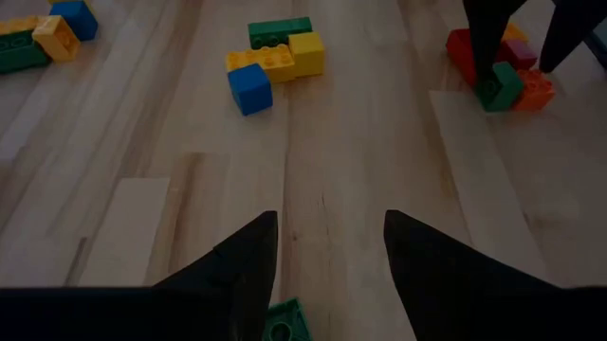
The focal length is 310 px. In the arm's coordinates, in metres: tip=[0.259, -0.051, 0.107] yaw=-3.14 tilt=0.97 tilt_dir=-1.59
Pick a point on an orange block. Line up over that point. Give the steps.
Orange block: pixel (538, 91)
Where the gripper would land: (316, 302)
Gap right in the picture ≈ 0.204 m
Gap up in the picture ≈ 0.176 m
Picture right, in the arm's axes = (cos(yaw), sin(yaw)) = (cos(-3.14), sin(-3.14)) = (-1.000, -0.002)
Picture up, in the arm's axes = (-sin(yaw), cos(yaw)) = (0.002, -1.000)
Move = gap right * picture right + gap up * picture up = 0.204 * (-1.000, -0.002) + 0.176 * (0.002, -1.000) = (-0.204, -0.176) m
New position = tip + move = (0.259, -0.051) + (-0.204, -0.176) = (0.055, -0.227) m
Distance to move = sqrt((-0.204)^2 + (-0.176)^2) = 0.269 m
Lined up to begin with (within 0.02 m)? 0.269 >= 0.02, so no
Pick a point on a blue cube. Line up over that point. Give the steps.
Blue cube: pixel (249, 81)
Where the gripper would land: (316, 302)
Gap right in the picture ≈ -0.057 m
Gap up in the picture ≈ 0.172 m
Picture right, in the arm's axes = (cos(yaw), sin(yaw)) = (cos(-3.14), sin(-3.14)) = (-1.000, -0.002)
Picture up, in the arm's axes = (-sin(yaw), cos(yaw)) = (0.002, -1.000)
Move = gap right * picture right + gap up * picture up = -0.057 * (-1.000, -0.002) + 0.172 * (0.002, -1.000) = (0.057, -0.172) m
New position = tip + move = (0.259, -0.051) + (0.057, -0.172) = (0.316, -0.223) m
Distance to move = sqrt(0.057^2 + (-0.172)^2) = 0.181 m
Lined up to begin with (within 0.02 m)? 0.181 >= 0.02, so no
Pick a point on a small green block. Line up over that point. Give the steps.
Small green block: pixel (22, 52)
Where the gripper would land: (316, 302)
Gap right in the picture ≈ -0.291 m
Gap up in the picture ≈ 0.226 m
Picture right, in the arm's axes = (cos(yaw), sin(yaw)) = (cos(-3.14), sin(-3.14)) = (-1.000, -0.002)
Picture up, in the arm's axes = (-sin(yaw), cos(yaw)) = (0.002, -1.000)
Move = gap right * picture right + gap up * picture up = -0.291 * (-1.000, -0.002) + 0.226 * (0.002, -1.000) = (0.291, -0.225) m
New position = tip + move = (0.259, -0.051) + (0.291, -0.225) = (0.550, -0.276) m
Distance to move = sqrt(0.291^2 + (-0.225)^2) = 0.368 m
Lined up to begin with (within 0.02 m)? 0.368 >= 0.02, so no
